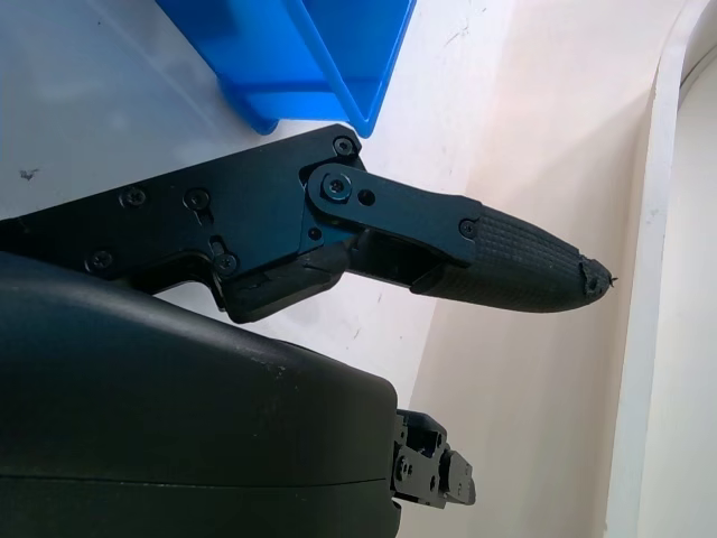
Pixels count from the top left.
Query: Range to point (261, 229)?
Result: The camera is 79 mm from point (261, 229).
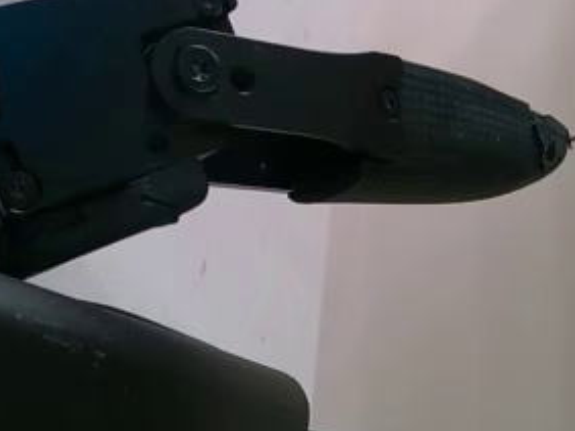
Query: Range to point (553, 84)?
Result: The camera is 686 mm from point (553, 84).
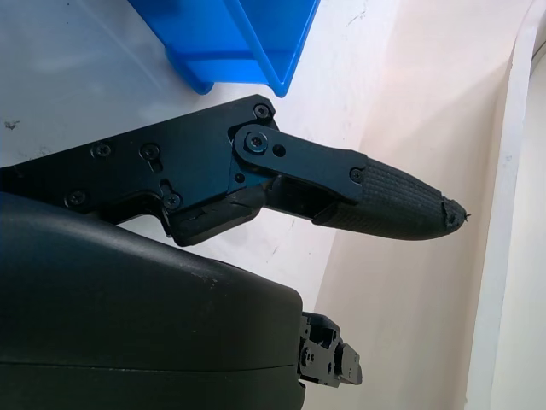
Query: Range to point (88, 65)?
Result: The camera is 177 mm from point (88, 65).
